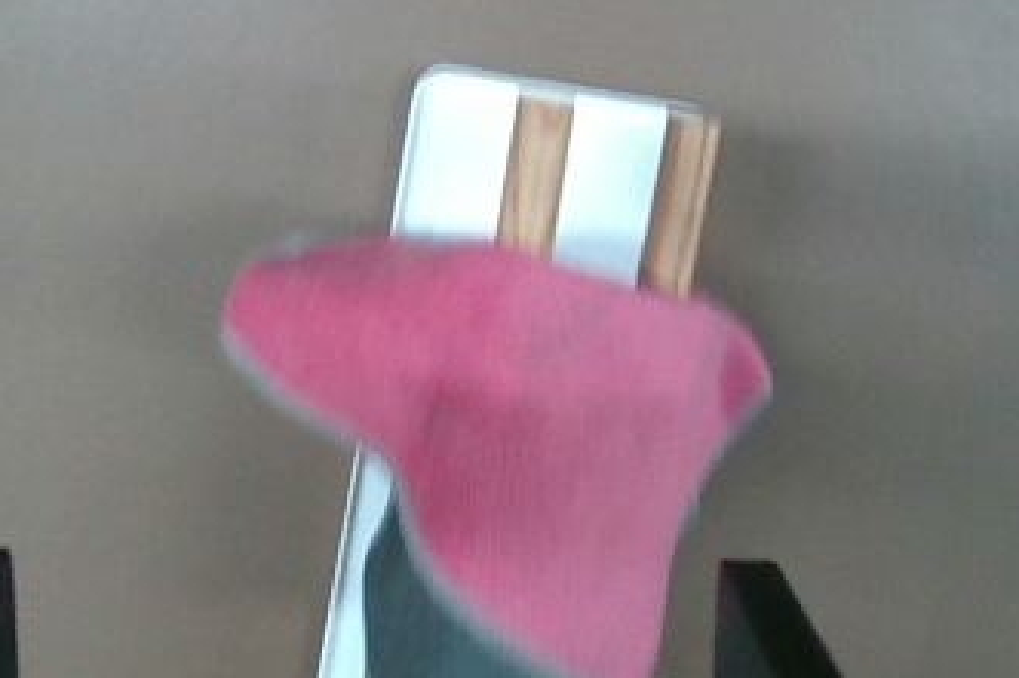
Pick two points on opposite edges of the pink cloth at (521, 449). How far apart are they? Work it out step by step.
True size ≈ 13.7 cm
Edges: (226, 326), (685, 517)
Size in the image = √((685 - 226)² + (517 - 326)²) = 497 px
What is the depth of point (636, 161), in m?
0.35
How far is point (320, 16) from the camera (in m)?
0.42
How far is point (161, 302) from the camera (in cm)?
42.7
